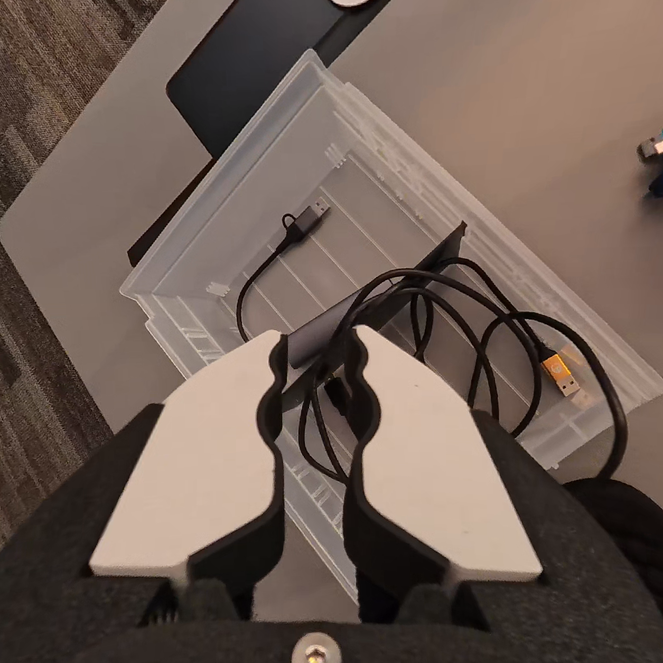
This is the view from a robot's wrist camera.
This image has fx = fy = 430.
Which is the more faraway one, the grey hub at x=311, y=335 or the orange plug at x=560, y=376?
grey hub
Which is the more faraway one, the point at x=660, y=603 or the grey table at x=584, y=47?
grey table at x=584, y=47
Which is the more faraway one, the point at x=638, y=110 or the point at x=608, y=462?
point at x=638, y=110
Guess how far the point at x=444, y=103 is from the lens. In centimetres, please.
35.0
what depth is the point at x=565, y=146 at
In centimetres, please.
32.2
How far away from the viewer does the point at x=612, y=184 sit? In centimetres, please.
31.1
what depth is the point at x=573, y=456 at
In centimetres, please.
31.1
